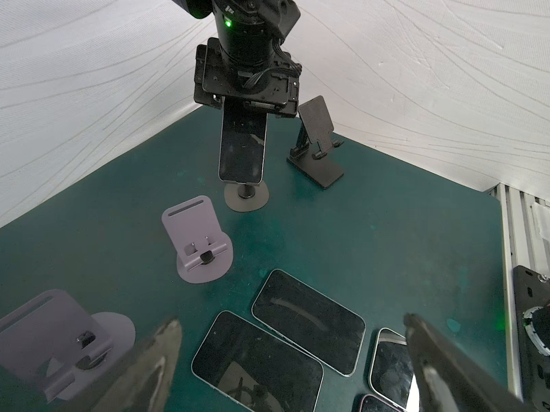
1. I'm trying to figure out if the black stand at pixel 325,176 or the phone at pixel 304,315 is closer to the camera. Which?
phone
